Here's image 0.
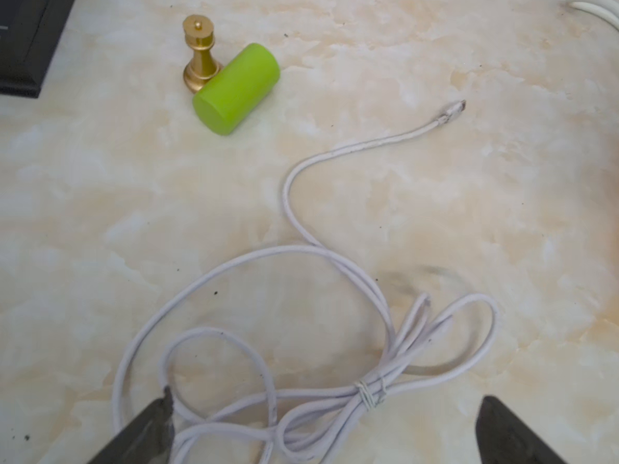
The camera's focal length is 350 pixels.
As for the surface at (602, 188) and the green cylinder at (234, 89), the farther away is the surface at (602, 188).
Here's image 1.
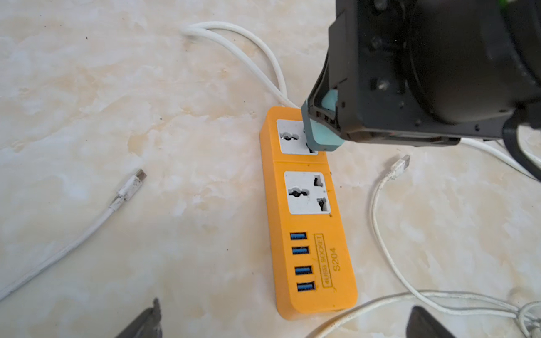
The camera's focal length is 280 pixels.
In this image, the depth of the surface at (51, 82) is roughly 246 millimetres.
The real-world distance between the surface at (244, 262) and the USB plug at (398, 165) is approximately 183 millimetres.
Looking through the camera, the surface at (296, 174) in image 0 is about 229 millimetres away.
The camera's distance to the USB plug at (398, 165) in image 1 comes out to 284 millimetres.
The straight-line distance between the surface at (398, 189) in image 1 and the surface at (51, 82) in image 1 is 328 millimetres.
